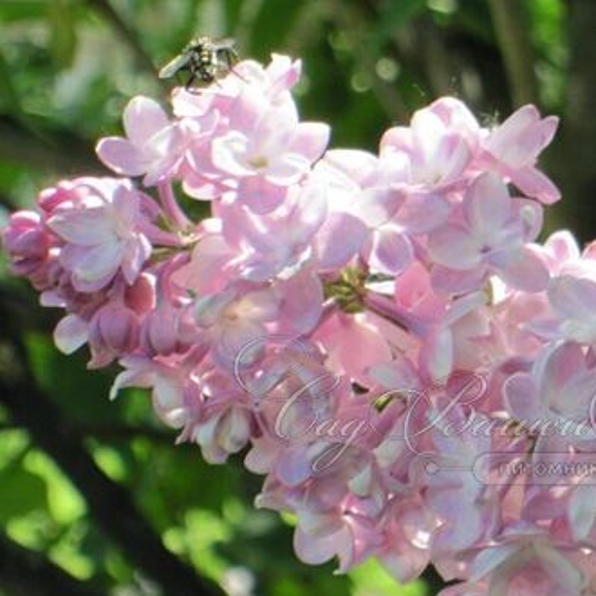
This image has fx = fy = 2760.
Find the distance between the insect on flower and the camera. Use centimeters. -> 41.4
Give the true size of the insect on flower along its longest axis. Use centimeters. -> 1.2
